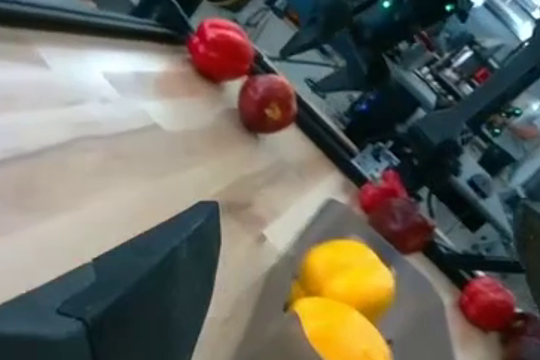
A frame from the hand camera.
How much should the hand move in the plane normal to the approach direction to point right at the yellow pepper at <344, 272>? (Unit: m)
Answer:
right 0.002 metres, then down 0.163 metres
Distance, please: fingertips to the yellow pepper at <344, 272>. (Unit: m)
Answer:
0.264 metres
